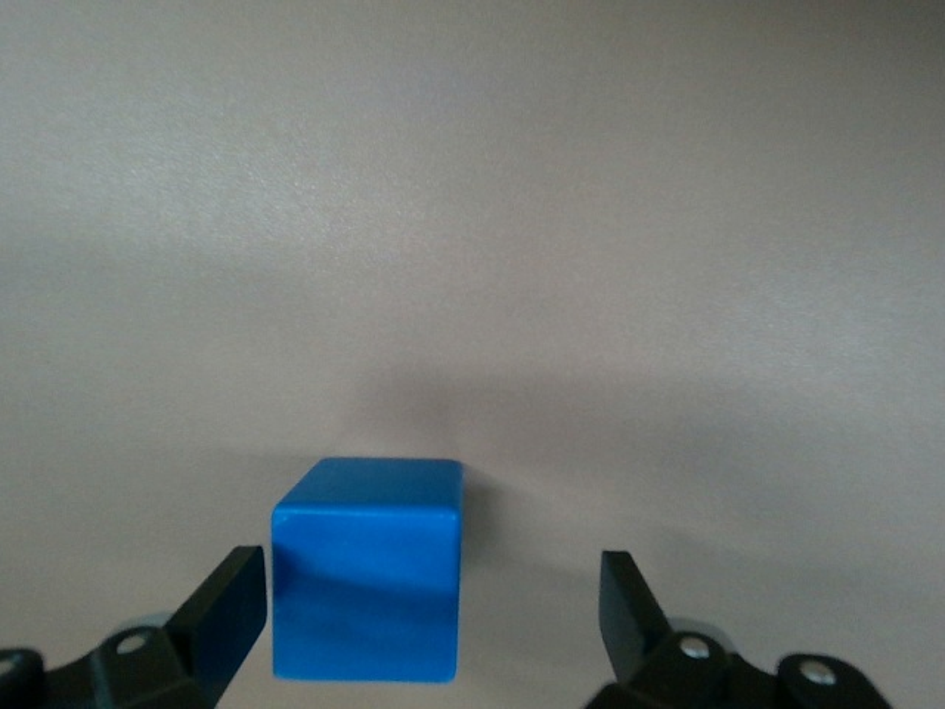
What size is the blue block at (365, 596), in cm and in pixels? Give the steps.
True size ≈ 6.2 cm
Edges: (364, 680), (367, 459)
Apparent size = sqrt((367 - 364)^2 + (680 - 459)^2) = 221 px
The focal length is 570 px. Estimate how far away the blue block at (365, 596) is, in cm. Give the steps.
Depth = focal length * true size / apparent size = 570 * 6.2 / 221 = 16.0 cm
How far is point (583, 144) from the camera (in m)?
0.183
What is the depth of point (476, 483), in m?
0.192
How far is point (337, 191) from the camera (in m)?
0.183
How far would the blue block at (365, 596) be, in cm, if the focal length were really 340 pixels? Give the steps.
Depth = focal length * true size / apparent size = 340 * 6.2 / 221 = 9.5 cm
